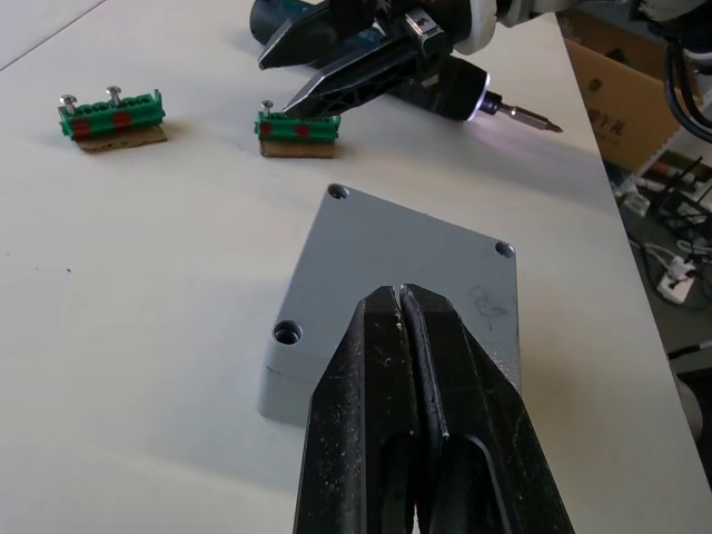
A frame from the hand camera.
Depth ordering question: the lid near column 418, row 260 in front of point column 670, row 267 relative to the camera? Reply YES or NO. YES
Given point column 92, row 46 and point column 407, row 213, return the one closer to the camera. point column 407, row 213
Tell me how far it is between the lid near column 418, row 260 and point column 18, row 121. 21.0 cm
Assess if point column 127, row 119 is at a larger distance from the camera than point column 298, row 288. Reply YES or NO. YES
In this picture, how far from the camera is point column 18, row 121? 21.3 cm
Estimate the real-world distance between point column 92, row 46 and point column 628, row 312. 35.6 cm
